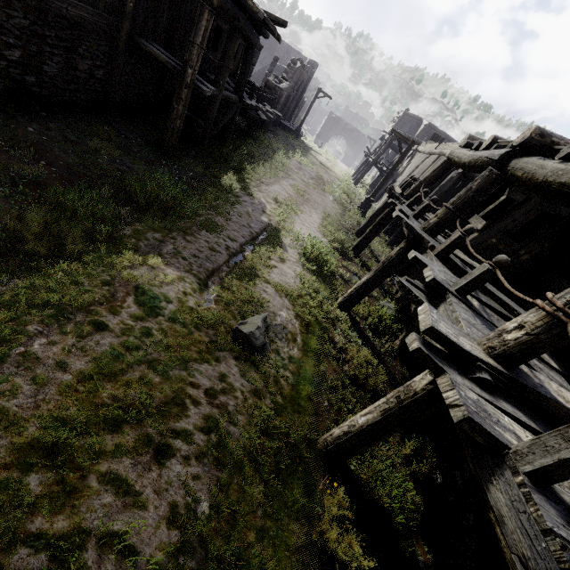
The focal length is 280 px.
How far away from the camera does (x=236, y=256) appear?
696 centimetres

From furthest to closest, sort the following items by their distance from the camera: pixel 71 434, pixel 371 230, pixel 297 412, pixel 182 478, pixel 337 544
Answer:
1. pixel 371 230
2. pixel 297 412
3. pixel 337 544
4. pixel 182 478
5. pixel 71 434

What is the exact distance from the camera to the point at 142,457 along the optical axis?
3.04 meters

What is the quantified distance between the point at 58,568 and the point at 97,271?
3534 millimetres

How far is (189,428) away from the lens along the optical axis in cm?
348

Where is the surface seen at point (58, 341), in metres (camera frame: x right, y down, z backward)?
(-2.72, 0.68, -3.42)

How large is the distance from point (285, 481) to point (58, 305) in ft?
12.3

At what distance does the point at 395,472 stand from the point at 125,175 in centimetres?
858

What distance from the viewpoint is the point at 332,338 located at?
6898mm

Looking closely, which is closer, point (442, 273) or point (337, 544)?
point (337, 544)

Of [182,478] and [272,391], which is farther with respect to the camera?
[272,391]

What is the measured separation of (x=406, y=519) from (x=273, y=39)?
53.9m

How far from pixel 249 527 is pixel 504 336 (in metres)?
3.39

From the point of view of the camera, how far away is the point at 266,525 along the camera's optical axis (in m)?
3.19

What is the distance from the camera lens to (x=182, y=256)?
5.82m

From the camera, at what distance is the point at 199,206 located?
7816 mm

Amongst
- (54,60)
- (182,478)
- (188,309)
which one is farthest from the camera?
(54,60)

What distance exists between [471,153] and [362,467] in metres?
8.22

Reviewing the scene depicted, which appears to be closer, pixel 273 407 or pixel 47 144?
pixel 273 407

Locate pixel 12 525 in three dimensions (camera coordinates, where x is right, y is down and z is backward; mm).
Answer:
(-2170, 1908, -2266)

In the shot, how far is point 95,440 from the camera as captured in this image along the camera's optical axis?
9.57 ft

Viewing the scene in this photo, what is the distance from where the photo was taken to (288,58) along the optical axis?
138 ft

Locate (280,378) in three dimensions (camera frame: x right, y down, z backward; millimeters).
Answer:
(-68, 1603, -4863)
